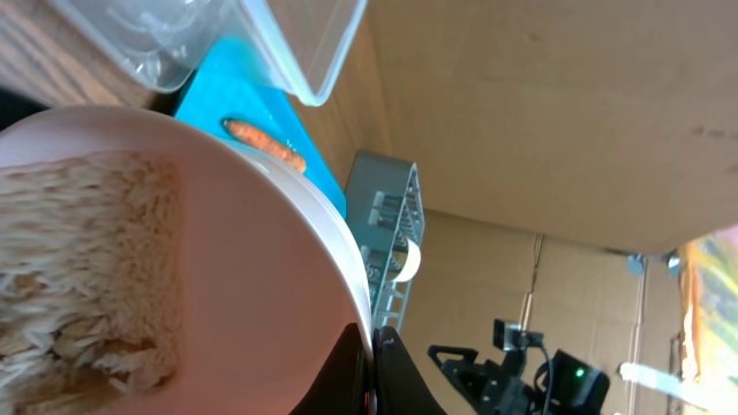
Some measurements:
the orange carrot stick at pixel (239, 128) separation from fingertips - 0.247 m
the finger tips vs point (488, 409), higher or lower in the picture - higher
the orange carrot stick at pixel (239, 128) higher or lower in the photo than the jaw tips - higher
